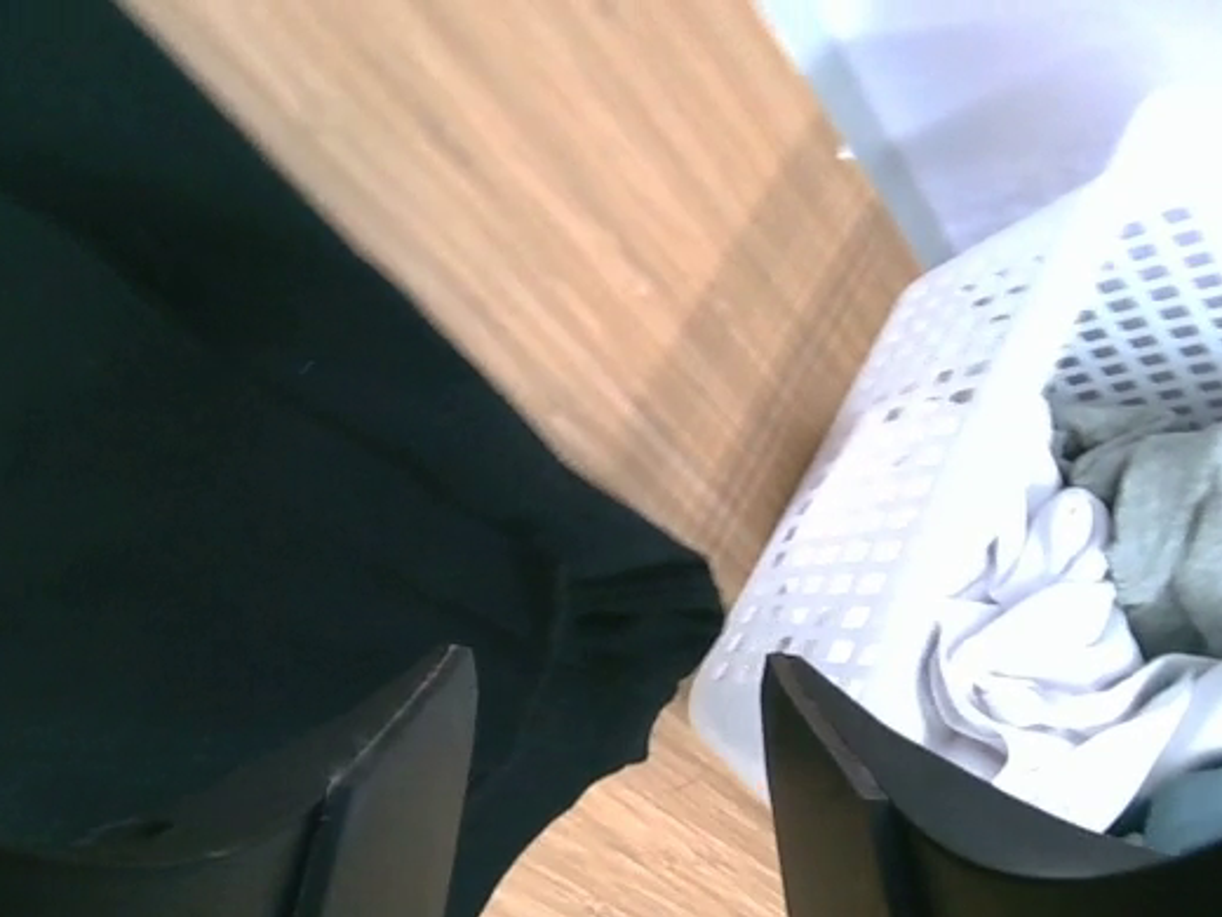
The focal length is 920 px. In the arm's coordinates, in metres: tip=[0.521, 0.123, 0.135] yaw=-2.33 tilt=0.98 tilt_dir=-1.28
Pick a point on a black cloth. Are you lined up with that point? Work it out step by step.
Black cloth: pixel (193, 483)
Going straight down, the gripper lands at: (357, 604)
Gap right in the image ~ -0.039 m
Gap up in the image ~ 0.031 m
Image right, in the arm's axes = (cos(yaw), sin(yaw)) = (cos(-2.33), sin(-2.33)) = (-0.688, -0.725)
Image up, in the arm's axes = (-sin(yaw), cos(yaw)) = (0.725, -0.688)
Move = gap right * image right + gap up * image up = -0.039 * (-0.688, -0.725) + 0.031 * (0.725, -0.688) = (0.049, 0.007) m
Goal = tip + move = (0.521, 0.123) + (0.049, 0.007) = (0.570, 0.130) m
Length of the move = sqrt(0.049**2 + 0.007**2) = 0.049 m
Lined up (within 0.02 m)? 0.049 >= 0.02, so no
